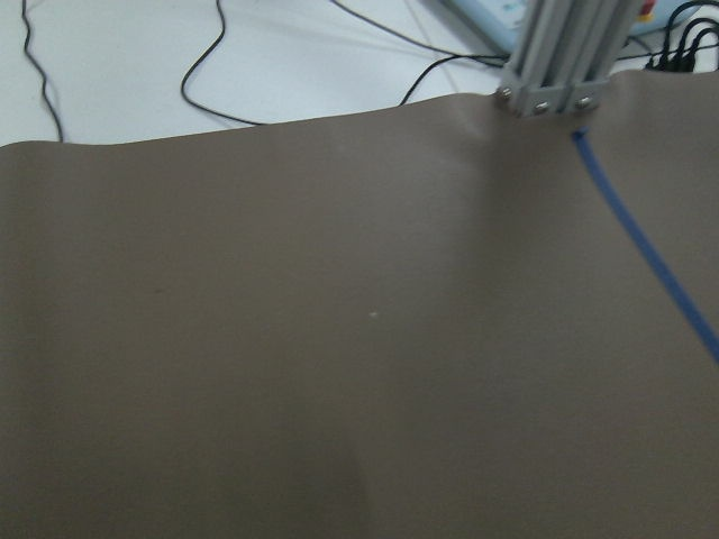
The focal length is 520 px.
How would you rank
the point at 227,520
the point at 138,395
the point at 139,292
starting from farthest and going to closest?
the point at 139,292, the point at 138,395, the point at 227,520

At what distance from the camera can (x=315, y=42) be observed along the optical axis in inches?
21.82

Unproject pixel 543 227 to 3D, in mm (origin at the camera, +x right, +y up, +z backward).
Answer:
(108, 26, -306)

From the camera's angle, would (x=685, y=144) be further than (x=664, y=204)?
Yes

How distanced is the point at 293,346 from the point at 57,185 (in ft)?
0.585

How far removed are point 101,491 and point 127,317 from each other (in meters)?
0.083

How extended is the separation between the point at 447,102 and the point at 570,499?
0.256 meters

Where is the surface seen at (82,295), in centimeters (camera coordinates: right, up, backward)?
(-14.4, -1.3, -27.1)

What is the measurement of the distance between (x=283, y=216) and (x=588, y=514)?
0.700ft

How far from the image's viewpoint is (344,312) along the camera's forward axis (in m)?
0.272

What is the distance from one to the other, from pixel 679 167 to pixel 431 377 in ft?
0.736

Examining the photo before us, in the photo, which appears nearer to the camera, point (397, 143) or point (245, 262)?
point (245, 262)

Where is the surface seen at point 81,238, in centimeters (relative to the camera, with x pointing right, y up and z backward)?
(-15.5, 1.8, -29.0)

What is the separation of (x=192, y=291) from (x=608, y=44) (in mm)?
290

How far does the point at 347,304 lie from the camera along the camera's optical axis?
274 millimetres

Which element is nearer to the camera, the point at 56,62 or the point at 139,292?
the point at 139,292

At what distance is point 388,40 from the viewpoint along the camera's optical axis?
22.11 inches

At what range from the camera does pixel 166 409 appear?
241 millimetres

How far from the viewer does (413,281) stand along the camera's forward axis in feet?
0.929

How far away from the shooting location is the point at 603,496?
0.228 m

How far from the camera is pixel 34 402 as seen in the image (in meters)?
0.240

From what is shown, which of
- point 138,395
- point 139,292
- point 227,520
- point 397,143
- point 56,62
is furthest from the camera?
point 56,62

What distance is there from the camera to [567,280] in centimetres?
28.7
